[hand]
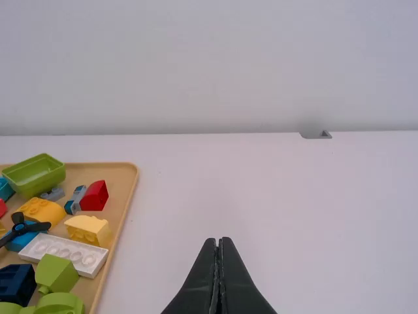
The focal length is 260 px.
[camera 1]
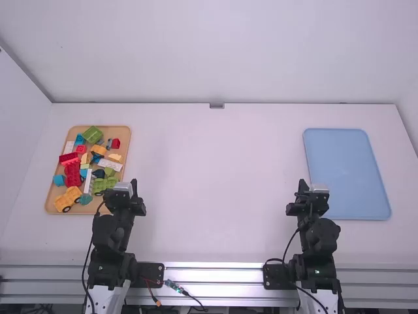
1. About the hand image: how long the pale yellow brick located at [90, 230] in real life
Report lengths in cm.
5.3
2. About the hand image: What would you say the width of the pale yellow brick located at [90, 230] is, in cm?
3.2
